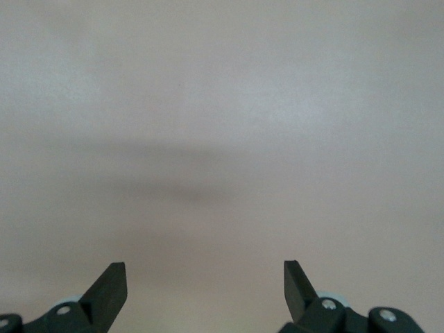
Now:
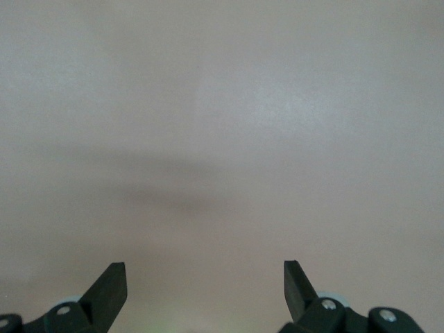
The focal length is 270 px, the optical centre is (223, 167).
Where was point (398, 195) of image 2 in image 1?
[386, 203]
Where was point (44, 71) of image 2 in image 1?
[29, 99]
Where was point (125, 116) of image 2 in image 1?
[111, 139]
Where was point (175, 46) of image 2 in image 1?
[156, 68]
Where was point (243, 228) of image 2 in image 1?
[233, 243]
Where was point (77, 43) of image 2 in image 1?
[59, 69]
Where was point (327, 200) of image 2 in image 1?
[316, 211]
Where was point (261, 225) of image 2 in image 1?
[251, 238]
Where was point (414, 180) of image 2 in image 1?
[401, 188]
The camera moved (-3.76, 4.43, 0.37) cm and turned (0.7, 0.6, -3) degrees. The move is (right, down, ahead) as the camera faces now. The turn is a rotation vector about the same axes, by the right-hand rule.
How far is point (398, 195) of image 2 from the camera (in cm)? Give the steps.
Same point in image 1: (386, 203)
Lens distortion: small
Without the rotation = (386, 203) rotated by (-0.7, -0.6, 3) degrees = (380, 215)
Shift in y = 215 - 195 = 20 px
Pixels from centre = 215 - 167 = 48 px
Depth = (focal length · move down - pixels from centre · move ahead) / shift = (270 · 4.43 - 48 · 0.37) / 20 = (1196.1 - 17.76) / 20 = 1178.34 / 20 = 58.9 cm
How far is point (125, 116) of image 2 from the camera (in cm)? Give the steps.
Same point in image 1: (111, 139)
Lens distortion: small
Without the rotation = (111, 139) rotated by (-0.7, -0.6, 3) degrees = (109, 136)
Shift in y = 136 - 116 = 20 px
Pixels from centre = 136 - 167 = -31 px
Depth = (focal length · move down - pixels from centre · move ahead) / shift = (270 · 4.43 - (-31) · 0.37) / 20 = (1196.1 - (-11.47)) / 20 = 1207.57 / 20 = 60.4 cm
